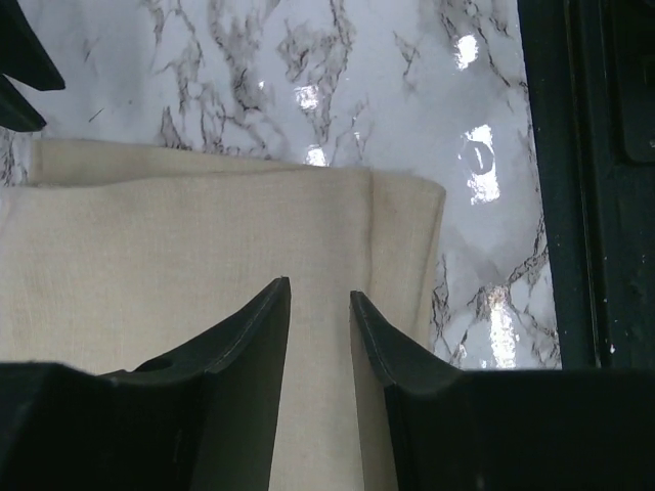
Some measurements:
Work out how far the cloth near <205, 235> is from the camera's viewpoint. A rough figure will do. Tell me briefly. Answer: Depth: 24 centimeters.
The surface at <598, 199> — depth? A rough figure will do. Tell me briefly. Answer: 21 centimeters or so.
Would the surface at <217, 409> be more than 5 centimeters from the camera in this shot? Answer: Yes
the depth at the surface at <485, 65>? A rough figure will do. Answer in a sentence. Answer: The depth is 22 centimeters.
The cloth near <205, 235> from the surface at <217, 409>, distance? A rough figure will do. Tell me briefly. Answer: roughly 18 centimeters
